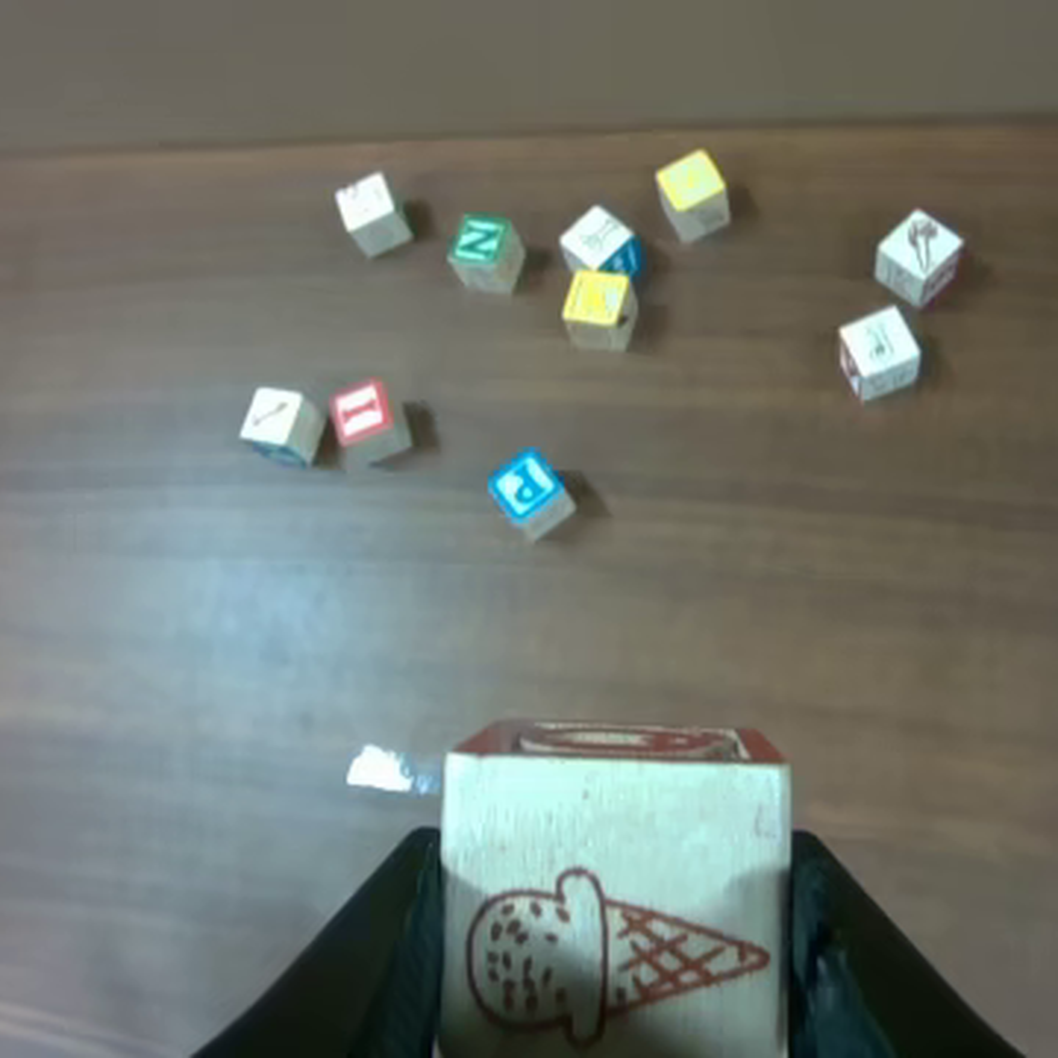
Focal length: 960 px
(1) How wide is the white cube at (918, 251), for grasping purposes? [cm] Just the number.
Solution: 3.7
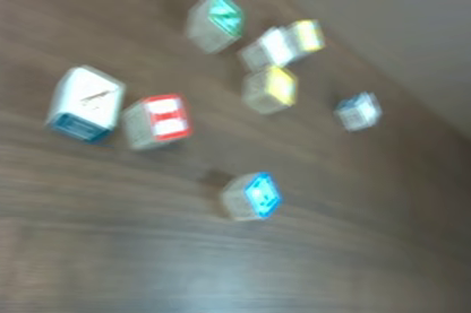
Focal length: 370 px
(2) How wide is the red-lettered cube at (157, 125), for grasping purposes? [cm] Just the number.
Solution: 3.2
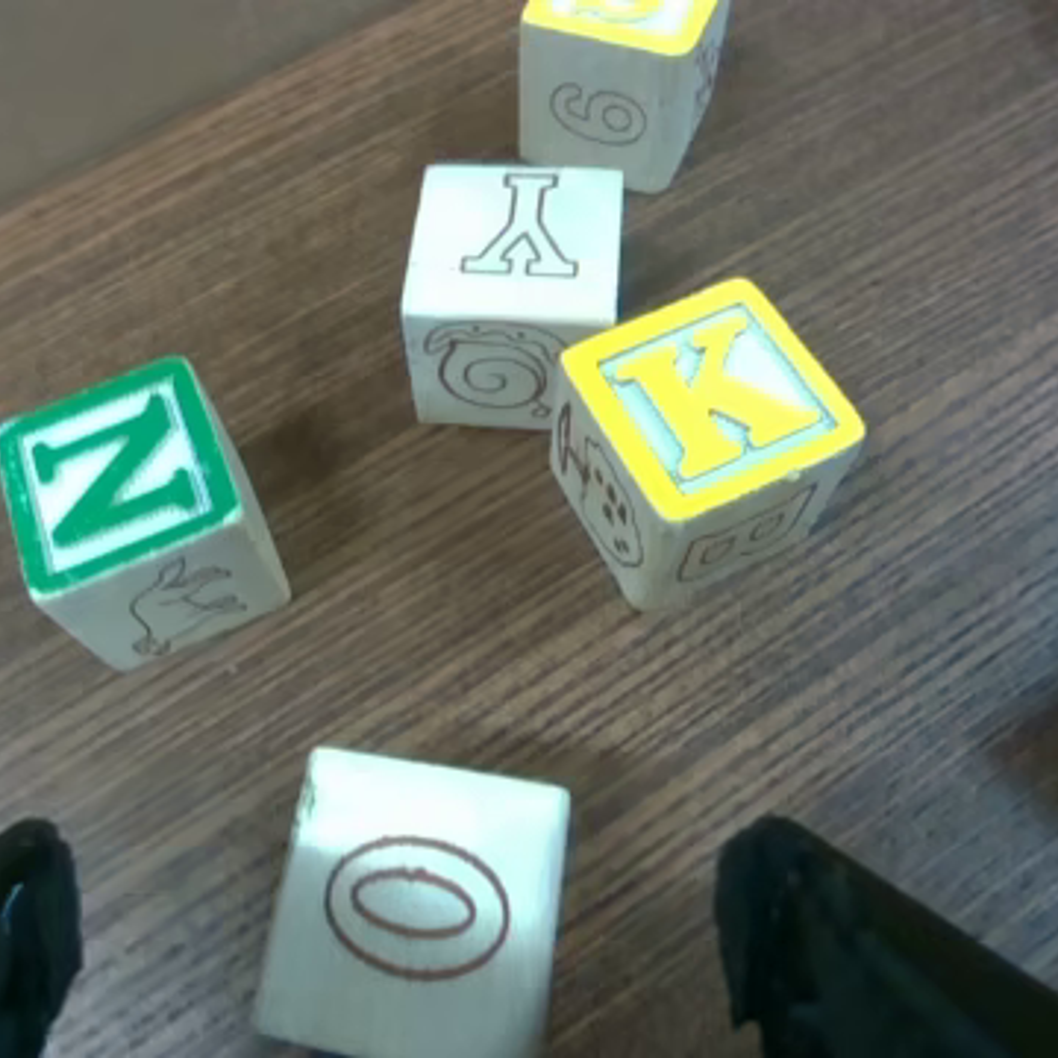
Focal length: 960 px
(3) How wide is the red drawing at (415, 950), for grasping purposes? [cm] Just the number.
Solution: 2.0
